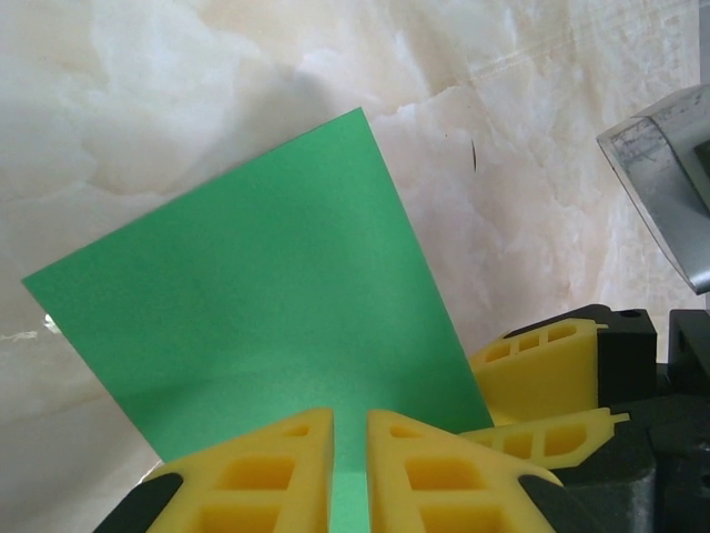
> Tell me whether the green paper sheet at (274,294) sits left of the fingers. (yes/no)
Yes.
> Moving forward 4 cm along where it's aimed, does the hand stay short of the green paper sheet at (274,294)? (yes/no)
No.
